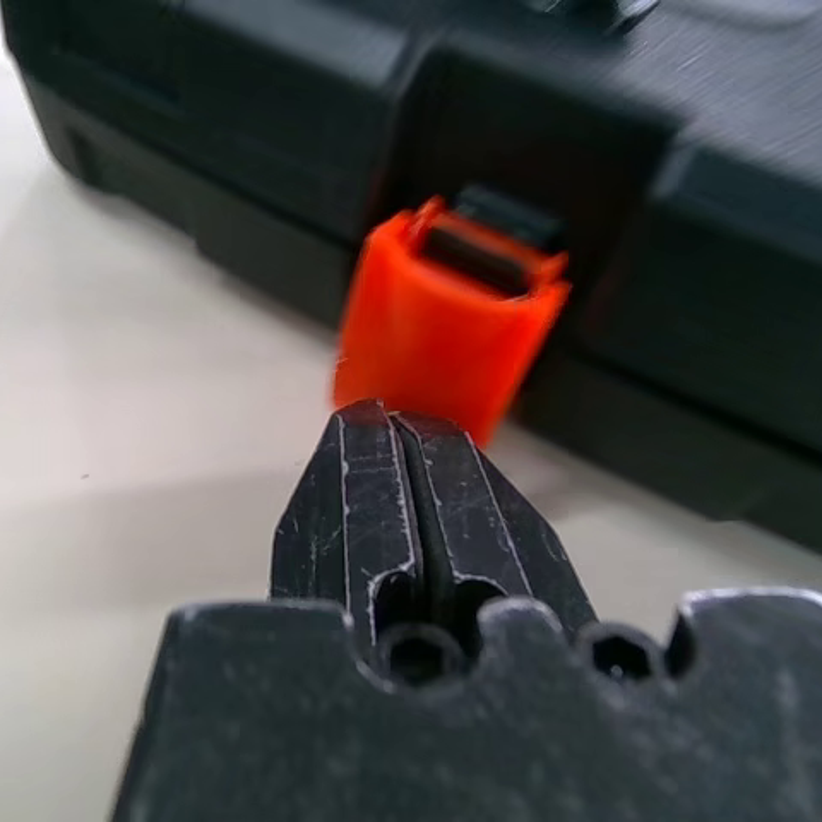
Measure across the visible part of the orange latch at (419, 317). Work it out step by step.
Physical size ≈ 3.3 cm
Endpoints: (350, 287), (531, 366)
Apparent size = √((531 − 350)² + (366 − 287)²) = 197 px
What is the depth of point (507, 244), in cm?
10.7
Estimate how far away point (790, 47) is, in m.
0.106
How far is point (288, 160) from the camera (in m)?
0.124
